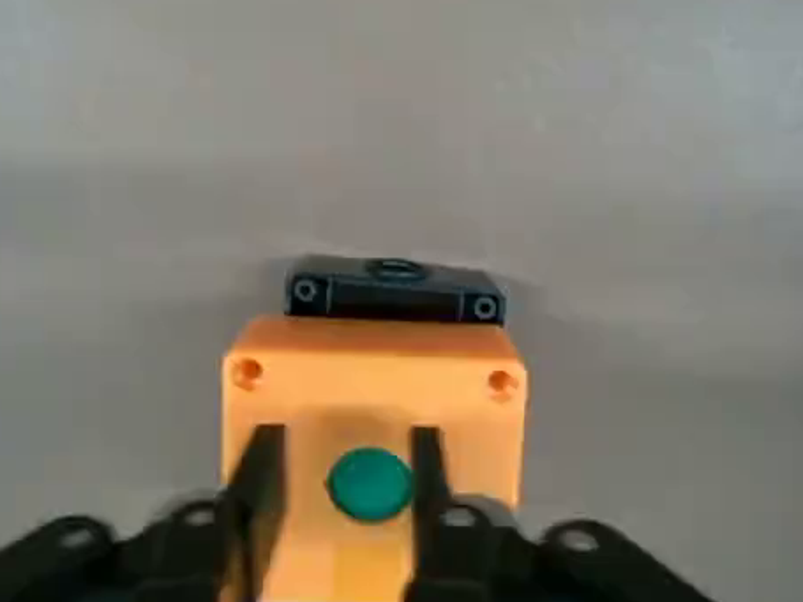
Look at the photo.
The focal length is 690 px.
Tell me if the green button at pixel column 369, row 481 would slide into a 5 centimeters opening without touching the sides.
Yes
